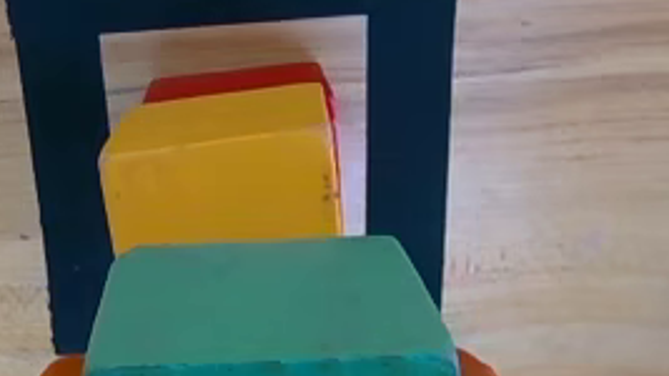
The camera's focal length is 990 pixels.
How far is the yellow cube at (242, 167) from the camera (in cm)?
16.3
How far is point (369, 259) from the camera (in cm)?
12.9
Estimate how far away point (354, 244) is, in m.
0.133
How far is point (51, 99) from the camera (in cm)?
23.7
